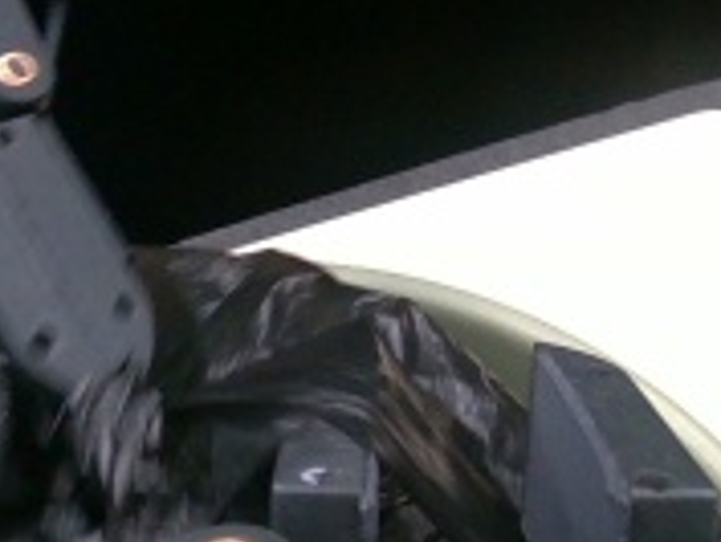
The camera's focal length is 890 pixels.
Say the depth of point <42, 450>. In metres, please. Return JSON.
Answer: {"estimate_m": 0.112}
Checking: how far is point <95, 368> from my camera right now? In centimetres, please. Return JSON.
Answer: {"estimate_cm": 11.1}
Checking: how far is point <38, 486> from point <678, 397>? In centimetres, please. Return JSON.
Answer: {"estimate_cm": 36.3}
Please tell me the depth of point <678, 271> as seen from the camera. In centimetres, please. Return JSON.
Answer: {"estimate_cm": 48.5}
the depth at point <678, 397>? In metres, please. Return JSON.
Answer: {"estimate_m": 0.417}
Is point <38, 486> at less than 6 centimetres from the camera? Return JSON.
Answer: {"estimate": false}
